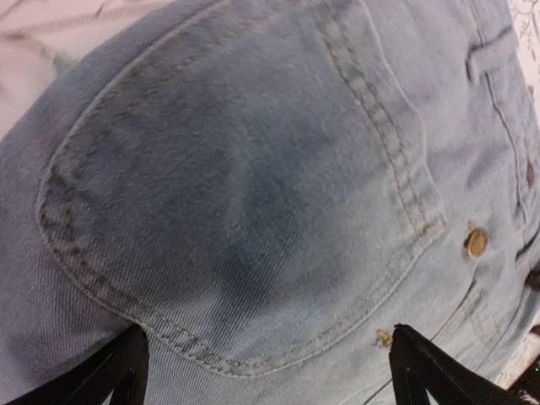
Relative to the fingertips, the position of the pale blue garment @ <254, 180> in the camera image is higher.
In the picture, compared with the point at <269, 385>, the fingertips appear higher.
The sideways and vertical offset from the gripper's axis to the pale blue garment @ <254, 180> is 0.2 inches left and 2.0 inches up.
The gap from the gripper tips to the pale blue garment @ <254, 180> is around 2.3 inches.
